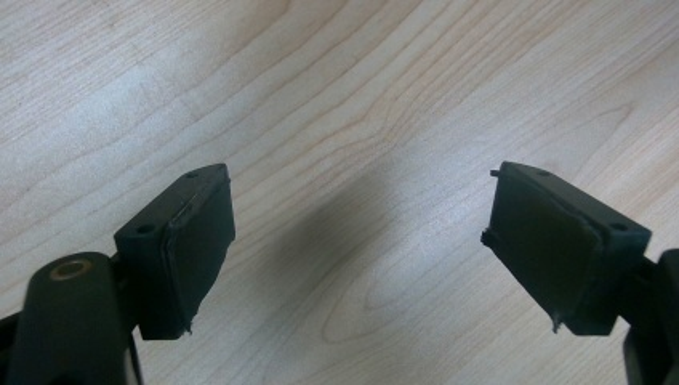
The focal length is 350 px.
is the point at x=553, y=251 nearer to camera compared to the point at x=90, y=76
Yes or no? Yes.
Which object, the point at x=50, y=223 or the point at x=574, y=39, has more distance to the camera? point at x=574, y=39
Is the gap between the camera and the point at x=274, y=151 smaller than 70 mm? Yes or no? No.
